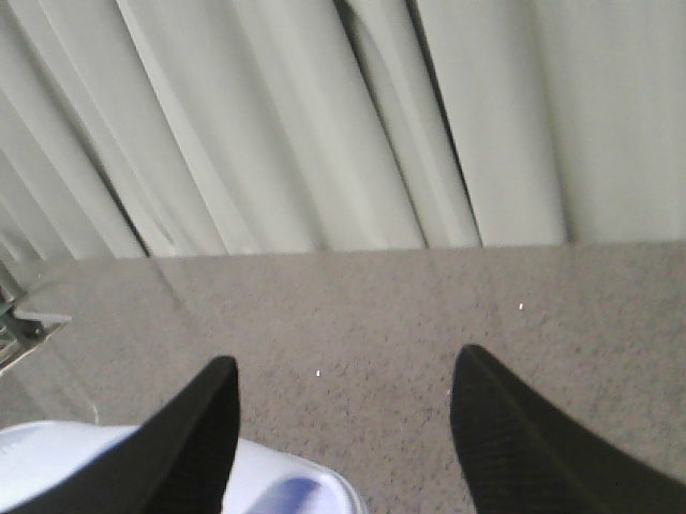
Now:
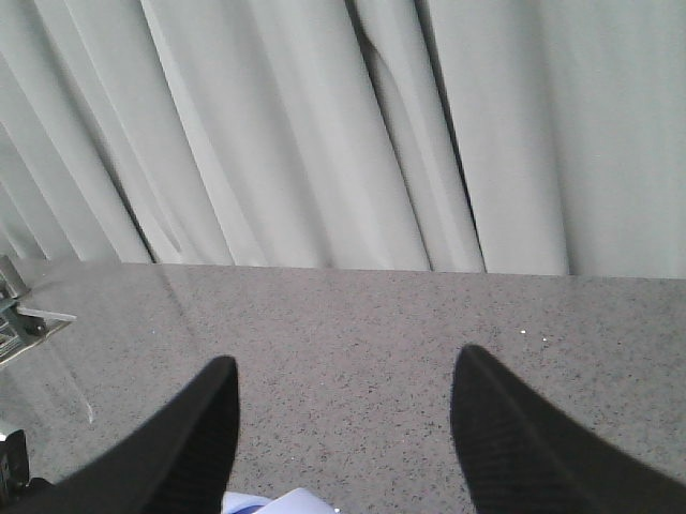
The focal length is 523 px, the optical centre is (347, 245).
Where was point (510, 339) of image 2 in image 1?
[508, 315]
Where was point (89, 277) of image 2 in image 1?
[85, 276]
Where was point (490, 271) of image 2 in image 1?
[485, 243]
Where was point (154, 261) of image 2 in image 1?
[148, 255]
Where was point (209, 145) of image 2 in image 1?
[189, 133]
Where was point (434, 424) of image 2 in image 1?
[433, 409]
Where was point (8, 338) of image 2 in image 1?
[7, 343]
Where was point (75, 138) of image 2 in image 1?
[55, 136]
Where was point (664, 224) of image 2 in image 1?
[662, 184]
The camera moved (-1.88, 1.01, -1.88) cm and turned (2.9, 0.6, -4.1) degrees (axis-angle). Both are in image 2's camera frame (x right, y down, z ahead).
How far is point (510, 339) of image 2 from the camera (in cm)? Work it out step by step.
In image 1: (508, 315)
Lens distortion: small
Without the rotation = (508, 315) rotated by (-2.9, -0.6, 4.1) degrees = (497, 353)
Parallax in y = 353 - 339 = 14 px
Pixels from centre = 353 - 245 = 108 px
Depth = (focal length * move down - pixels from centre * move ahead) / parallax = (523 * 1.01 - 108 * (-1.88)) / 14 = (528.23 - (-203.04)) / 14 = 731.27 / 14 = 52.2 cm
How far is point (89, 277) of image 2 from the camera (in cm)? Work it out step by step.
In image 1: (85, 276)
Lens distortion: small
Without the rotation = (85, 276) rotated by (-2.9, -0.6, 4.1) degrees = (75, 284)
Parallax in x = 75 - 89 = -14 px
Pixels from centre = 75 - 347 = -272 px
Depth = (focal length * move right - pixels from centre * move ahead) / parallax = (523 * (-1.88) - (-272) * (-1.88)) / (-14) = (-983.24 - 511.36) / (-14) = -1494.6 / (-14) = 106.8 cm
